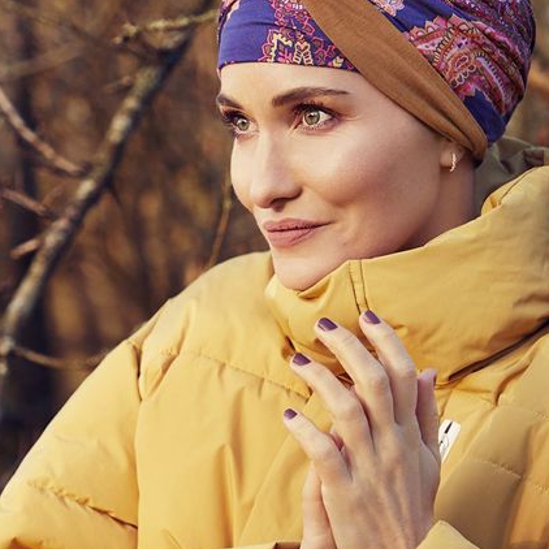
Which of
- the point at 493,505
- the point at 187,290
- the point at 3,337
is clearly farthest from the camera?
the point at 3,337

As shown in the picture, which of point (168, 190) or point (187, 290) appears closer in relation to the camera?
point (187, 290)

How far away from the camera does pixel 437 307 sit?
6.82ft

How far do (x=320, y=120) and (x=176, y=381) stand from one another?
53cm

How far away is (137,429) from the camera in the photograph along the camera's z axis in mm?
2295

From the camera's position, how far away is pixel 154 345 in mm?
2392

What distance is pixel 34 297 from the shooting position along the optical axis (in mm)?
3925

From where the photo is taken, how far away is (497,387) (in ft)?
6.87

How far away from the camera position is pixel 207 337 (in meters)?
2.34

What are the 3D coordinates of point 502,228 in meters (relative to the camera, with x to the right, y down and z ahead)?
(0.36, -0.07, 2.10)

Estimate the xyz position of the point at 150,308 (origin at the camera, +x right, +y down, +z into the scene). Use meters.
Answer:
(-0.66, 0.18, 6.96)

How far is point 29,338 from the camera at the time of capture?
7.04 metres

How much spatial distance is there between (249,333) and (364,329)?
20.3 inches

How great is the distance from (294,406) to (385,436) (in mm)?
484

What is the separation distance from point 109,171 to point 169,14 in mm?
2705

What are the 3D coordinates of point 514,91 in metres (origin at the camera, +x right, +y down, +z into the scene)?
(0.42, -0.32, 2.30)

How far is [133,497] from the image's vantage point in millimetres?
2294

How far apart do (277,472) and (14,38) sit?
4.83 meters

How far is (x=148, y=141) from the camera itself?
6656mm

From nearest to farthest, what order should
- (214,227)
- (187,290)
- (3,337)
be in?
(187,290)
(3,337)
(214,227)

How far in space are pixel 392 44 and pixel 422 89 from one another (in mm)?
86

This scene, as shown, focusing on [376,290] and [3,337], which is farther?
[3,337]
